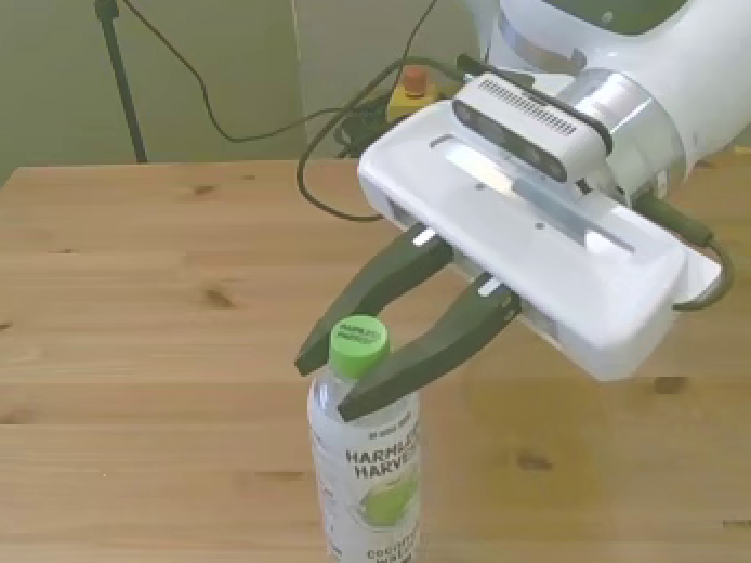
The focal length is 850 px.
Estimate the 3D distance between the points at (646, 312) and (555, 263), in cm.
5.1
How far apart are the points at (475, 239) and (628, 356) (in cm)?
9.7
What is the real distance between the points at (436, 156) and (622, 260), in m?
0.13
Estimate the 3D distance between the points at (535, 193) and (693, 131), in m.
0.09
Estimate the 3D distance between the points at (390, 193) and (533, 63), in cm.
12.8
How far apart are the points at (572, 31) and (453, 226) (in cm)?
13.6
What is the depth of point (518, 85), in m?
0.49
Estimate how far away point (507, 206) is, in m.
0.45
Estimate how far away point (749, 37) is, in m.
0.47
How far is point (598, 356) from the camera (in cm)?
38.9
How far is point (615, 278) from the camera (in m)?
0.40
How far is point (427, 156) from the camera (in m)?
0.49
